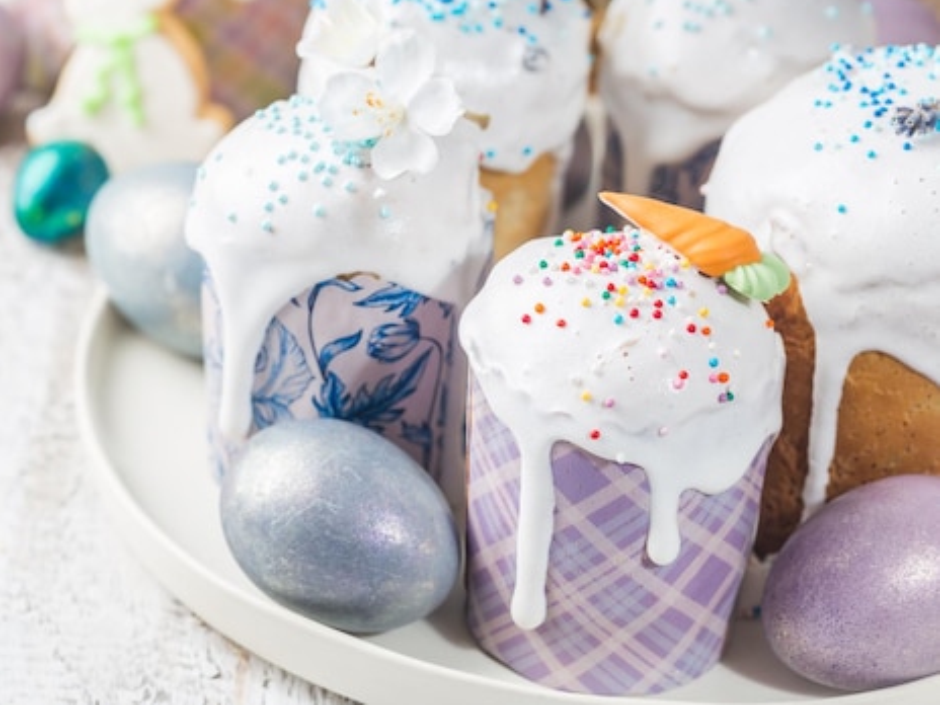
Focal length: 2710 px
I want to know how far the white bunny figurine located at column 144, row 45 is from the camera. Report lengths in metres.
approximately 0.838 m
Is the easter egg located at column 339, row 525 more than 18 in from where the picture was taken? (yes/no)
yes
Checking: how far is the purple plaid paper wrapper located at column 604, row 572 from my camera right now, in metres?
approximately 0.627 m
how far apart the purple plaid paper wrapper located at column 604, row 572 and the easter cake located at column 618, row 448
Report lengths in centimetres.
approximately 3.6 cm
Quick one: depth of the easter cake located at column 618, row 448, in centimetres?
approximately 60.8 cm
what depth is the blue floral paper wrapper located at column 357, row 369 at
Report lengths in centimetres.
approximately 67.5 cm
